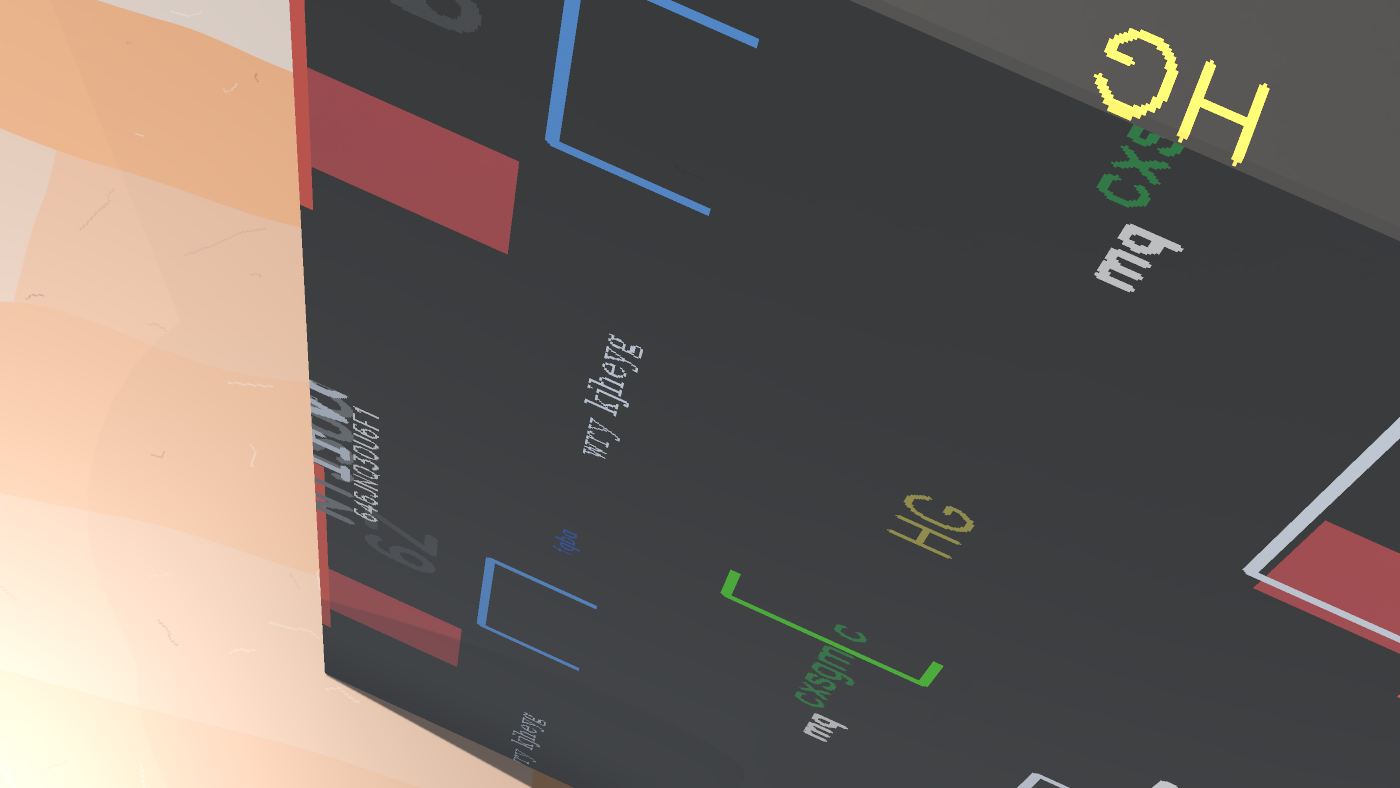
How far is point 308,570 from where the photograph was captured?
47.4cm

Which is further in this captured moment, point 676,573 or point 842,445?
point 676,573

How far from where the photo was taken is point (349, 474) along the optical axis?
14.18 inches

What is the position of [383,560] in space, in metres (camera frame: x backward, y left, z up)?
(-0.389, 0.054, -0.028)

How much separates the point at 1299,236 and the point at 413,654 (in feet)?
0.832

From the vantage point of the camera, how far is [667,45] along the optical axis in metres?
0.222

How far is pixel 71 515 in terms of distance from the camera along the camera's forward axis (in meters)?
0.472

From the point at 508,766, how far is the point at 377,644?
47 millimetres

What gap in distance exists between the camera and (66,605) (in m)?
0.464

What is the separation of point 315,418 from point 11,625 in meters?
0.147

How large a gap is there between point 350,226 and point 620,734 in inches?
6.29

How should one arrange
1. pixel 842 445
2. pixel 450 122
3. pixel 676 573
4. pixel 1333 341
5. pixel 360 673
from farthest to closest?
pixel 360 673 → pixel 676 573 → pixel 842 445 → pixel 450 122 → pixel 1333 341

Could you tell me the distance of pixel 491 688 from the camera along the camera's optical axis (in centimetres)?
42.7

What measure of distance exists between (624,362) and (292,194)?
0.240 m

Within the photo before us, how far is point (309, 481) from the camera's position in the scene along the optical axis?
0.481 m

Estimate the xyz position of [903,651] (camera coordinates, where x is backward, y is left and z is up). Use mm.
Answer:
(-330, -29, -37)

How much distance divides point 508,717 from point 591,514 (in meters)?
0.116

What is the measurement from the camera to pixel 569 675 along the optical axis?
1.316 feet

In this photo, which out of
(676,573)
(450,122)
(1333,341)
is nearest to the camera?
(1333,341)

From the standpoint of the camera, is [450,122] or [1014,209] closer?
[1014,209]

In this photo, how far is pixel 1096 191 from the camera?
0.703 ft

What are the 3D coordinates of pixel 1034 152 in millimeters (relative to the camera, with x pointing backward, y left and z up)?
(-213, -31, 22)
